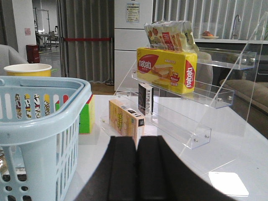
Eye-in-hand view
Say the depth of the yellow nabati box at 167,69. I need it in m. -> 0.495
If I'm looking through this camera, how far away is pixel 130,111 (m)? -> 0.517
How far away from the viewer does the small pale carton at 126,119 sit (m)? -> 0.520
